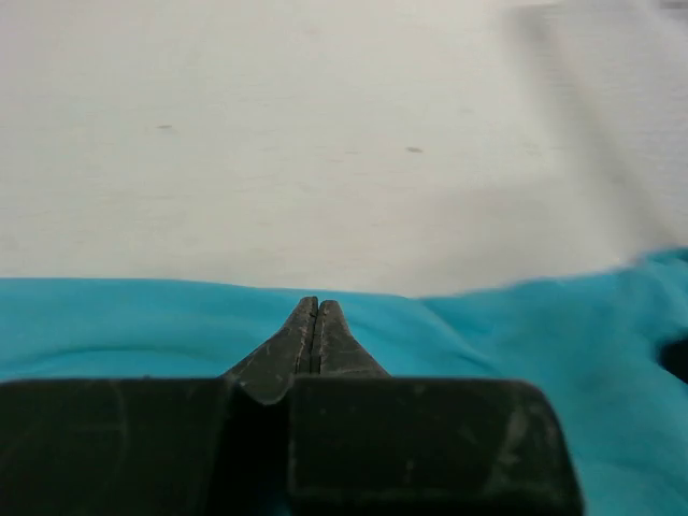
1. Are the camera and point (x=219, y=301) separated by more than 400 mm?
No.
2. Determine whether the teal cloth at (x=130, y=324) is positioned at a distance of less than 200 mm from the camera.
No.
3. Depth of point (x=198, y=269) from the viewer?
301 mm.
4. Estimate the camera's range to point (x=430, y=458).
31 mm.
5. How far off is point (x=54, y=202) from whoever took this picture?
306 mm.
